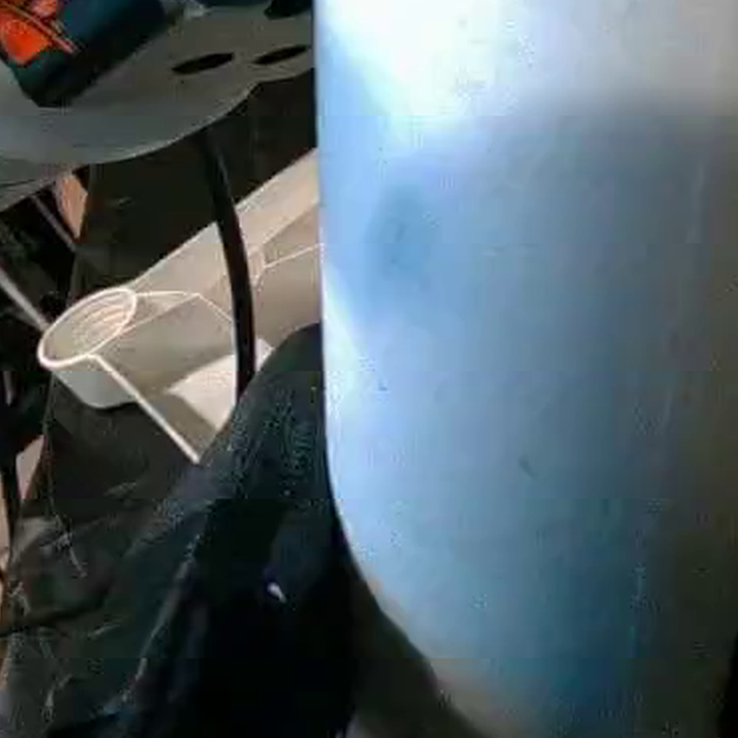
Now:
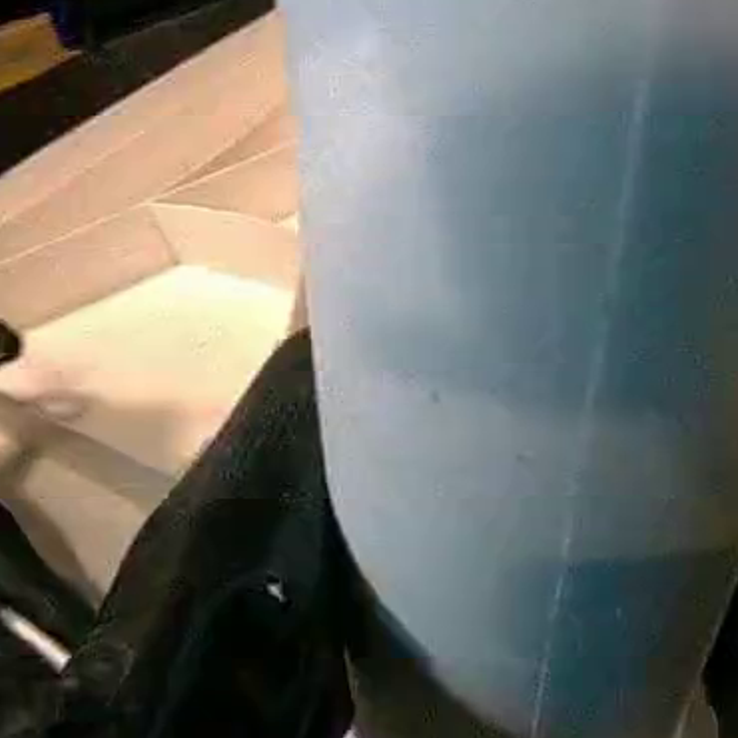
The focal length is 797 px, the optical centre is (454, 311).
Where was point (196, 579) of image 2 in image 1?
on the gripper
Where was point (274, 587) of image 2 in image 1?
on the gripper
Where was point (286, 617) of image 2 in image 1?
on the gripper
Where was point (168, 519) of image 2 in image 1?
on the gripper
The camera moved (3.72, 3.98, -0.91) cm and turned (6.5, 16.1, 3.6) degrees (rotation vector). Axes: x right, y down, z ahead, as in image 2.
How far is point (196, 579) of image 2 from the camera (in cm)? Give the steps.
Same point in image 1: it moves with the camera, so can't triangulate
Estimated depth: about 6.1 cm
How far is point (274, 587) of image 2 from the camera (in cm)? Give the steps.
Same point in image 1: it moves with the camera, so can't triangulate
Estimated depth: about 6.3 cm
